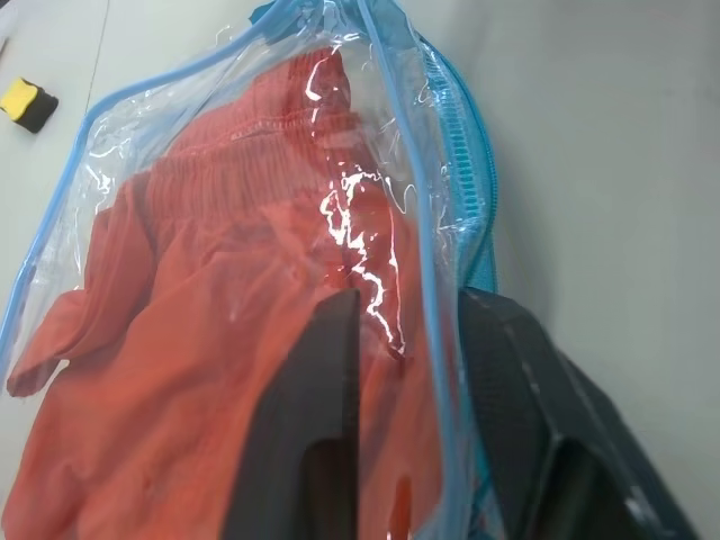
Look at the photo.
1. Compute the depth of the spot at (397, 279) in camera coordinates. Tell me briefly.
Around 114 millimeters.
2. what depth is the spot at (213, 158) at
Tell me briefly.
Somewhere near 162 millimeters.
3. How far from the camera would you say the spot at (41, 456) is? Answer in a sentence.
I'd estimate 162 millimeters.
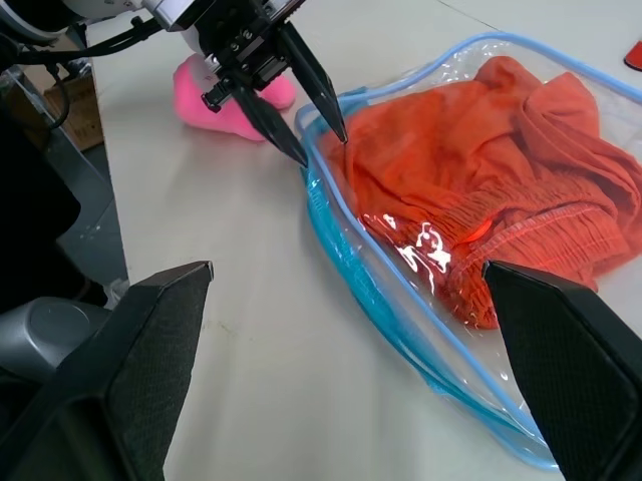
4. Compute the depth of the spot at (282, 363) in camera coordinates. Tell me briefly.
Around 214 millimeters.
5. what depth is the spot at (461, 297) at
Tell me briefly.
Somewhere near 205 millimeters.
6. How far from the camera would you say the spot at (154, 387) is? Answer in a sentence.
I'd estimate 68 millimeters.
